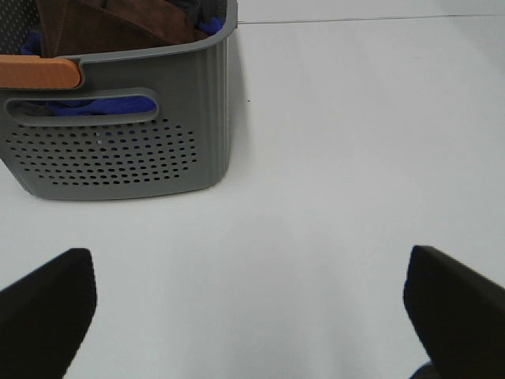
Operator: Looking at the wrist camera feed, what's the up/down separation between the dark reddish-brown towel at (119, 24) and the gripper's pointing line?
[A] 2.8 inches down
[B] 2.8 inches up
Robot: B
Operator: Estimate how far from the lens the grey perforated basket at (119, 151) is.
[A] 9.0 inches
[B] 14.5 inches
Robot: B
Operator: To center the gripper on the dark reddish-brown towel, go left or right?
[A] left
[B] right
Robot: A
Operator: fingertips to the dark reddish-brown towel, forward component along the tool axis only?
[A] 3.5 inches
[B] 5.6 inches
[C] 9.0 inches
[D] 14.3 inches
Robot: D
Operator: Which way is the grey perforated basket, left or right of the gripper jaws?
[A] left
[B] right
Robot: A
